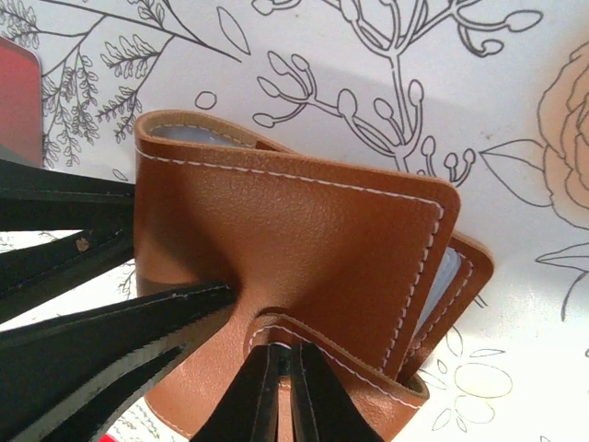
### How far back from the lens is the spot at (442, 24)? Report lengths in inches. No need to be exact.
3 inches

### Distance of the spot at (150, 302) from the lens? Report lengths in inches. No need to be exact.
3 inches

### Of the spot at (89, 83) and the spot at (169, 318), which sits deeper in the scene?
the spot at (89, 83)

